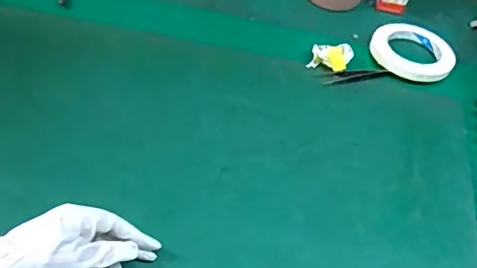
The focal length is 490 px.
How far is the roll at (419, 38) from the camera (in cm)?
69.3
